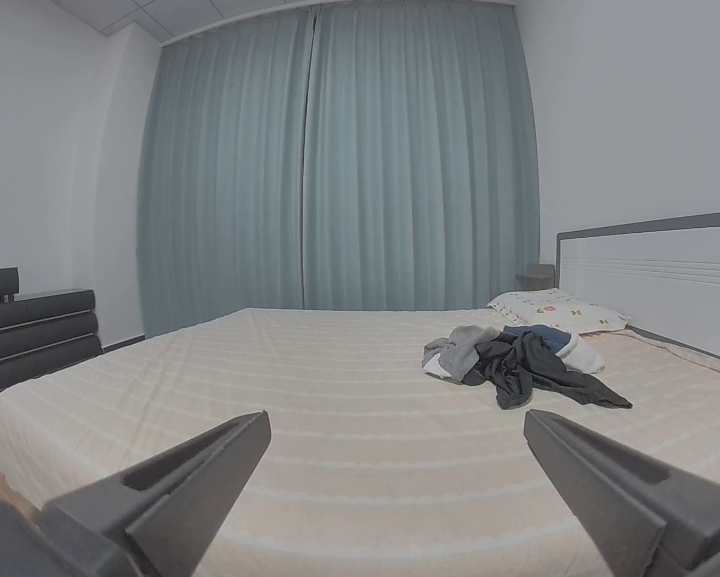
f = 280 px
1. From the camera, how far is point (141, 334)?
Approximately 232cm.
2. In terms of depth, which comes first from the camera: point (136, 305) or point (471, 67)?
The closer one is point (471, 67).
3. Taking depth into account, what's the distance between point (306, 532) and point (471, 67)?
~255cm
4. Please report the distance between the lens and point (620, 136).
That's 83cm.
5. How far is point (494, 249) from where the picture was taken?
Estimated at 186cm.
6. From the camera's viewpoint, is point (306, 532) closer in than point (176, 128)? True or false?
True
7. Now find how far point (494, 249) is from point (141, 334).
Straight line: 311cm.
